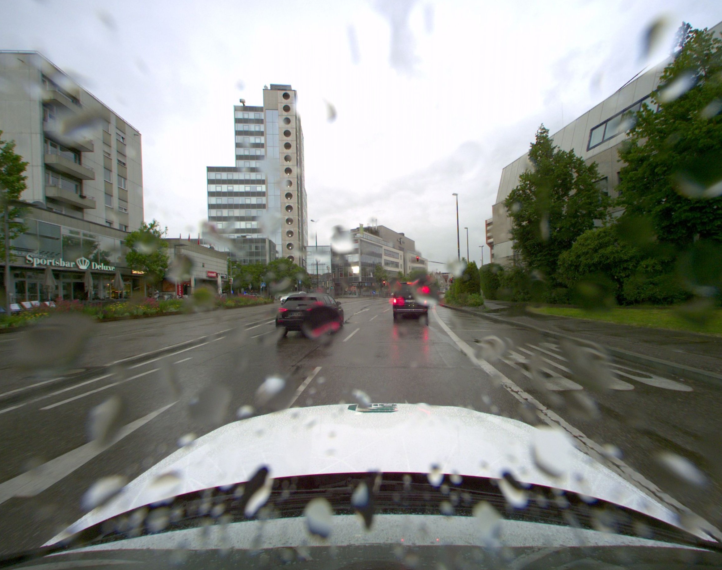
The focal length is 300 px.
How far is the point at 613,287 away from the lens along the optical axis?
16.2 m

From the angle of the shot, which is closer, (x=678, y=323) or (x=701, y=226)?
(x=678, y=323)

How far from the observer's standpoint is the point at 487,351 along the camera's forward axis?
7111 millimetres

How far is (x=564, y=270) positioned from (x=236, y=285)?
7371cm

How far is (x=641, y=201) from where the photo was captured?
15.2 metres

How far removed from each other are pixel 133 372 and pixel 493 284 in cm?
3201

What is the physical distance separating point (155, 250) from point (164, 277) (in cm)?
284

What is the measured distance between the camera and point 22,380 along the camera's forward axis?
212 inches

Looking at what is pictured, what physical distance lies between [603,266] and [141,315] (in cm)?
2655

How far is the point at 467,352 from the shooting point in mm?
6982

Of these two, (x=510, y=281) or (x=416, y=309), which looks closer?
(x=416, y=309)

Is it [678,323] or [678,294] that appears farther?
[678,294]

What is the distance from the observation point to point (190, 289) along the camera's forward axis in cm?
4259

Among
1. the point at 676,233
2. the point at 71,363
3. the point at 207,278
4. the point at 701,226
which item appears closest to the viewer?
the point at 71,363

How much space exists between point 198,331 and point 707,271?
70.7ft

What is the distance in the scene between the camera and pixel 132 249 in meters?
28.9

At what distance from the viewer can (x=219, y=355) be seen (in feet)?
23.7

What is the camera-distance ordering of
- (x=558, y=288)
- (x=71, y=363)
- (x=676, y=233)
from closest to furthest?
(x=71, y=363)
(x=676, y=233)
(x=558, y=288)

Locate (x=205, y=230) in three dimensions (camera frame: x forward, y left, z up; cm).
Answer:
(4630, 2359, 808)

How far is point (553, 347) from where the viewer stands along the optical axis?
753cm

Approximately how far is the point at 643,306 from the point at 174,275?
42.3m

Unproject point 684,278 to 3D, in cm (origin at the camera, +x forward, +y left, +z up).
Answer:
(1391, -1545, 29)

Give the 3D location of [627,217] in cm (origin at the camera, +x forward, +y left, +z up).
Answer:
(1587, -1441, 358)
